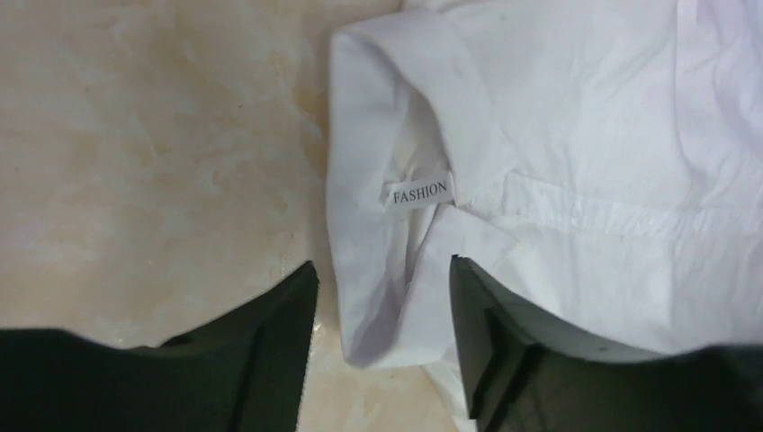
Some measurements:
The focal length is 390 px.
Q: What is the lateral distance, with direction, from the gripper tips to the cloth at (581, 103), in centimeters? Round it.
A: 13 centimeters right.
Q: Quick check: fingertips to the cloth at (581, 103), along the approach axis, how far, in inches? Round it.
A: ~5 inches.
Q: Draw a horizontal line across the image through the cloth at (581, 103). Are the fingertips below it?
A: Yes.
